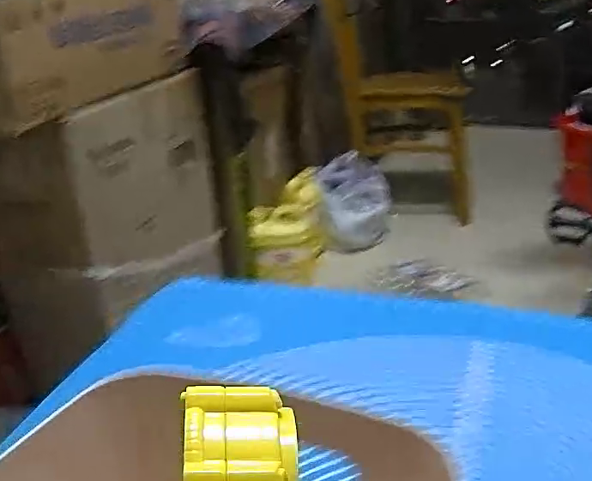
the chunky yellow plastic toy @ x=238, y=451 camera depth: 0.11 metres
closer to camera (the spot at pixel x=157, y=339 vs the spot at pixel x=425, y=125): the spot at pixel x=157, y=339
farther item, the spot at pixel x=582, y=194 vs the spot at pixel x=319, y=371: the spot at pixel x=582, y=194
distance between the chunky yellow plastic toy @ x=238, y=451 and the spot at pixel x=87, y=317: 0.97 metres
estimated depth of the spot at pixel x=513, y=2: 2.85 metres
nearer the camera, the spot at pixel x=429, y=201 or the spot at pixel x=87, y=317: the spot at pixel x=87, y=317
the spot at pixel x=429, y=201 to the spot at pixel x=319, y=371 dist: 1.76 metres
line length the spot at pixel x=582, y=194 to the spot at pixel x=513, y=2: 1.31 metres
